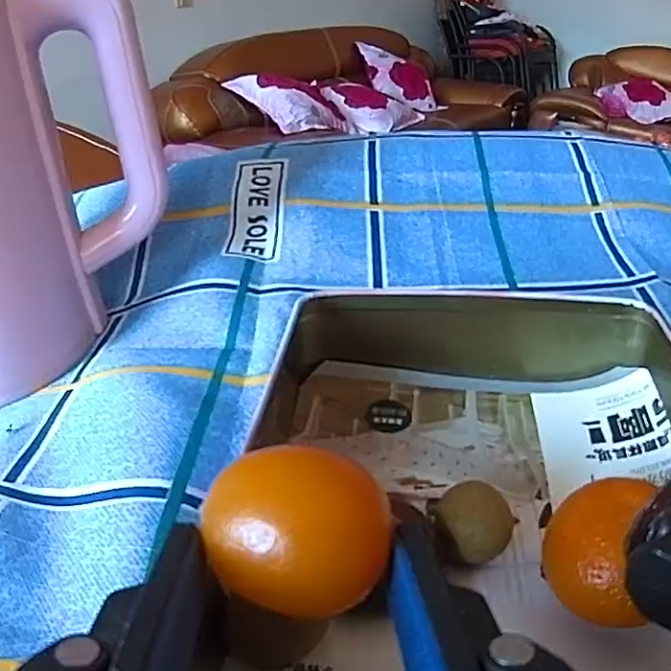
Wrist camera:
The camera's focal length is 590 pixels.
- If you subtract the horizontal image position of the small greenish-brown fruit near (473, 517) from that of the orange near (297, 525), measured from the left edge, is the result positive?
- No
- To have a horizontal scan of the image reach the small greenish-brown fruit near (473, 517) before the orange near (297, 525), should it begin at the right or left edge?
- Right
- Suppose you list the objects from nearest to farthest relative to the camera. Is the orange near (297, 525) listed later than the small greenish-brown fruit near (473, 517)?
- No
